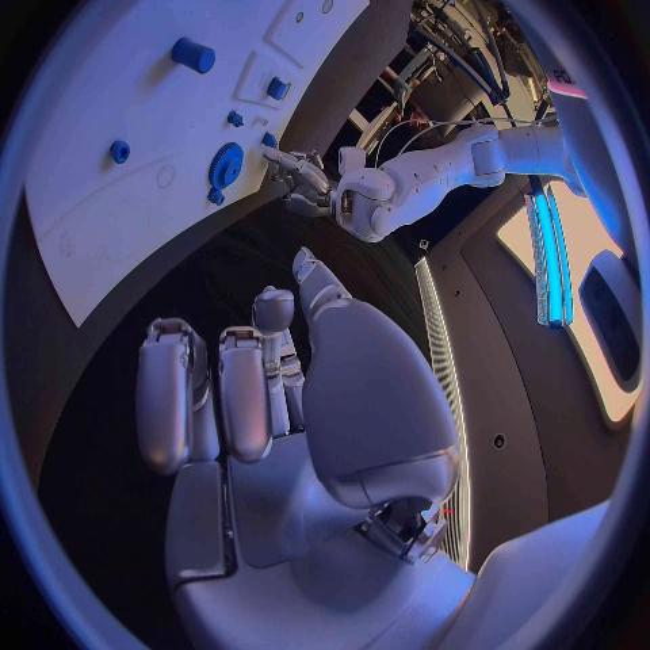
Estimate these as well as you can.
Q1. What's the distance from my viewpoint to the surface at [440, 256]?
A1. 7.6 ft

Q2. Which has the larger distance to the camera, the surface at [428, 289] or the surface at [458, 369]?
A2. the surface at [428, 289]

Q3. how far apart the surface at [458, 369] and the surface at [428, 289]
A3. 3.8 ft

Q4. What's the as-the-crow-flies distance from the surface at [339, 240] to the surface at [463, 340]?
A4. 4.6 ft

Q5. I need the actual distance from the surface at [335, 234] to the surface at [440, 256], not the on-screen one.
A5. 6.2 ft

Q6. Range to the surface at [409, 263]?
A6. 8.7 ft

